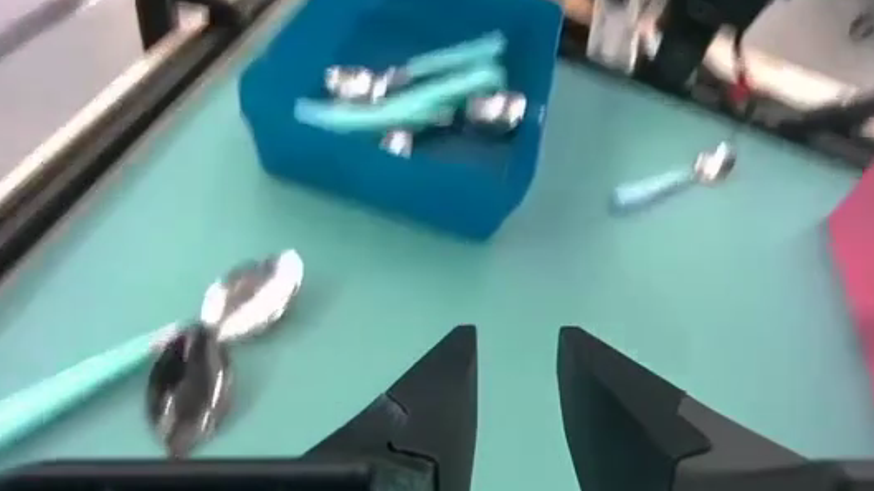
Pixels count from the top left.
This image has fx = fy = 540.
For alignment with the blue bin at (x=432, y=200), what lateral step should the arm take? (Unit: inches) Answer: left by 1.4
